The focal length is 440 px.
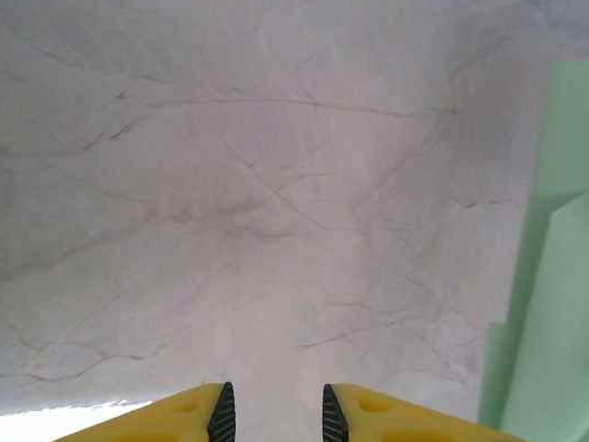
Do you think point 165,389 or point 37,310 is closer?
point 37,310

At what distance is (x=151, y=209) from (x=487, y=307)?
222 mm

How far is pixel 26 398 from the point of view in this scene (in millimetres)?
118

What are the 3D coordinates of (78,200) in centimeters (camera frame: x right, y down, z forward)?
(-6.2, -0.6, 12.3)

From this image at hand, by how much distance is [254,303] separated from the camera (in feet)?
0.54

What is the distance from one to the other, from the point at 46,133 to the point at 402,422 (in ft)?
0.37

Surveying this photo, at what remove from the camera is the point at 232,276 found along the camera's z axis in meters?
0.16

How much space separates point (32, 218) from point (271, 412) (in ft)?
0.38

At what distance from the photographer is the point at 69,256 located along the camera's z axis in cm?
12.3

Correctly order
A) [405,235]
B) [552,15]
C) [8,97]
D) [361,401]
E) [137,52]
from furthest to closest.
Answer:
[552,15] > [405,235] > [137,52] > [8,97] > [361,401]

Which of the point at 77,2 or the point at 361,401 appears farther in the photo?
the point at 77,2

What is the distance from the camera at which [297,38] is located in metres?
0.17

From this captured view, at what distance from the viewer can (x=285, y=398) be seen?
6.99 inches

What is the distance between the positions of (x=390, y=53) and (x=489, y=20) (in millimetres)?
88

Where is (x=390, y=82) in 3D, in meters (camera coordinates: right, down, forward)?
(0.043, -0.062, 0.203)

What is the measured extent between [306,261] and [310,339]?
3.4 centimetres

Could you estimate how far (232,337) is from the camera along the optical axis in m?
0.16

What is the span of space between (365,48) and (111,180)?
0.401ft

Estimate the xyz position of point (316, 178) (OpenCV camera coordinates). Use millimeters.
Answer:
(9, -17, 179)

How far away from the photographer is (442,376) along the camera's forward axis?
0.25 metres

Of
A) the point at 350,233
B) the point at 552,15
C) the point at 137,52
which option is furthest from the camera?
the point at 552,15

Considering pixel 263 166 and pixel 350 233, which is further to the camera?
pixel 350 233

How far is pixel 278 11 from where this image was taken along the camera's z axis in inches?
6.38
